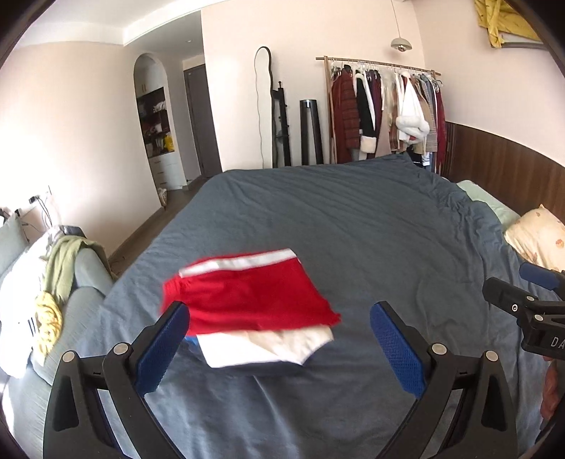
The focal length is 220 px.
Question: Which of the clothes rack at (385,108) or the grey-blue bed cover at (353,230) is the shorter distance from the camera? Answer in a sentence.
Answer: Out of the clothes rack at (385,108) and the grey-blue bed cover at (353,230), closest to the camera is the grey-blue bed cover.

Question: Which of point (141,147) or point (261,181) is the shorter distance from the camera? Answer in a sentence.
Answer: Out of point (141,147) and point (261,181), closest to the camera is point (261,181).

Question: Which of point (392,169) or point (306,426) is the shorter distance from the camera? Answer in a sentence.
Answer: Out of point (392,169) and point (306,426), closest to the camera is point (306,426).

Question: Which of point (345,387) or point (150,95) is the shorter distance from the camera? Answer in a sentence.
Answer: Out of point (345,387) and point (150,95), closest to the camera is point (345,387).

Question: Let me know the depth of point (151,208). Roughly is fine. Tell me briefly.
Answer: The camera is separated from point (151,208) by 233 centimetres.

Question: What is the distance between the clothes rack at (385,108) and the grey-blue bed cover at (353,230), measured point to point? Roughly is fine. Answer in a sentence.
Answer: Measured point to point, the clothes rack at (385,108) and the grey-blue bed cover at (353,230) are 113 centimetres apart.

